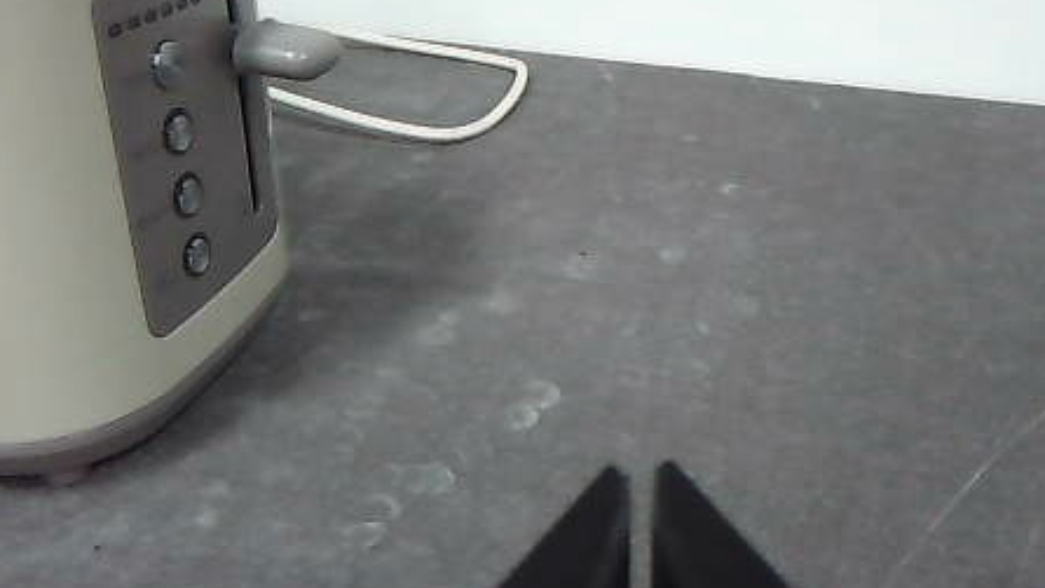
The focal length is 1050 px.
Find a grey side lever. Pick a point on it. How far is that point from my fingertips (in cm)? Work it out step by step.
Where the fingertips would meet: at (643, 496), depth ≈ 12.3 cm
Grey side lever: at (284, 50), depth ≈ 33.9 cm
Forward = object depth - fingertip depth = 33.9 - 12.3 = 21.6 cm
Right of the fingertips ≈ -11.3 cm
Down from the fingertips ≈ -9.1 cm
Distance = √(forward² + right² + down²) = √(21.6² + (-11.3)² + (-9.1)²) = 26.0 cm
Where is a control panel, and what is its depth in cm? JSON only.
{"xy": [183, 130], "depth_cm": 32.3}
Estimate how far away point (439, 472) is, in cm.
34.7
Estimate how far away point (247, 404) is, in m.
0.37
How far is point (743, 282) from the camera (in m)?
0.47
